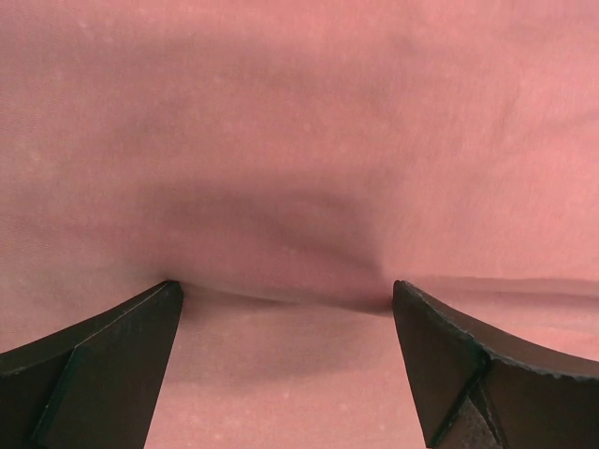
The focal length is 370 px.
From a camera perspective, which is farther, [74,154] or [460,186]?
[460,186]

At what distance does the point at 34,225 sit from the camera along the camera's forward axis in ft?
0.439

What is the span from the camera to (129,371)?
0.103 m

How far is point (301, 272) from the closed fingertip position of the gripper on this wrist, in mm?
13

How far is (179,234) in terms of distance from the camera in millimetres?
144

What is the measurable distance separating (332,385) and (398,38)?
6.20 inches

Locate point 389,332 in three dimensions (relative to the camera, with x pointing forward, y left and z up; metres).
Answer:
(0.176, -0.041, -0.051)

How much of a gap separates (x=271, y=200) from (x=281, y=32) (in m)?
0.061

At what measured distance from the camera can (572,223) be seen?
174mm

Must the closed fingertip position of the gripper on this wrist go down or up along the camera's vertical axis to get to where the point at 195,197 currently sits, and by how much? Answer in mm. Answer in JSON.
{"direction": "up", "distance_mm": 36}

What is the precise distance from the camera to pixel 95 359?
8.6 centimetres

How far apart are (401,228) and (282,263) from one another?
5.4cm

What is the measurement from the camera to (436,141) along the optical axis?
149 millimetres

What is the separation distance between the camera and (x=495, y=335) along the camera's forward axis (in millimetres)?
89

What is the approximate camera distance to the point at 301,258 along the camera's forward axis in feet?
0.512

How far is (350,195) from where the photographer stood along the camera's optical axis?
5.93 inches

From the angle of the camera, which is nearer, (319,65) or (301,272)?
(319,65)

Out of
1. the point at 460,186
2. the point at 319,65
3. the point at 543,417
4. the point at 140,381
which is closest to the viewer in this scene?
the point at 543,417

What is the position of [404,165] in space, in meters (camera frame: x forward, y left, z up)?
(0.150, -0.041, 0.026)

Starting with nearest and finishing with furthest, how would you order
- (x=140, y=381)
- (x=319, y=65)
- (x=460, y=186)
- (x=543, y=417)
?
1. (x=543, y=417)
2. (x=140, y=381)
3. (x=319, y=65)
4. (x=460, y=186)

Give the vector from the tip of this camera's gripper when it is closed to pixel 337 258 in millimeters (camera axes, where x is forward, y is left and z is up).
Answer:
(11, -22, 11)

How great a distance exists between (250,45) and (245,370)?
0.452ft

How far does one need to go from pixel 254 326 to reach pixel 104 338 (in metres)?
0.079

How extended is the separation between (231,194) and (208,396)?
0.321ft

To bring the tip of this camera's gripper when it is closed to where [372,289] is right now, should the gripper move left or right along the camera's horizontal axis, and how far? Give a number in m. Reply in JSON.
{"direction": "right", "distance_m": 0.039}

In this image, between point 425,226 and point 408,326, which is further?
point 425,226

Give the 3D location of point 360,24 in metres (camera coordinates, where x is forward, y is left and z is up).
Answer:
(0.131, -0.020, 0.073)
